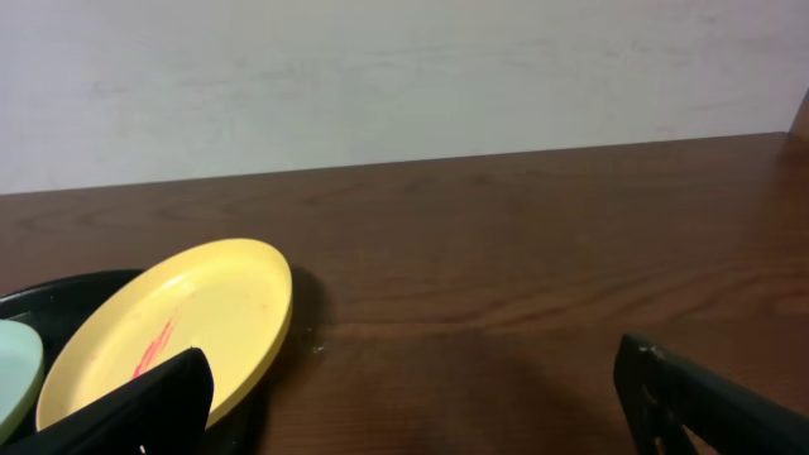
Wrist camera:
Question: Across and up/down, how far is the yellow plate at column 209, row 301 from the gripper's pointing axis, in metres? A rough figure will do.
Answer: Left by 0.16 m; down by 0.13 m

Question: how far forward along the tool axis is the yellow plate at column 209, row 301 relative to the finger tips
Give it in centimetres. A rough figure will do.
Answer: 21 cm

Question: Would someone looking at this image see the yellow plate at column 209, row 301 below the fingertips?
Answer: No

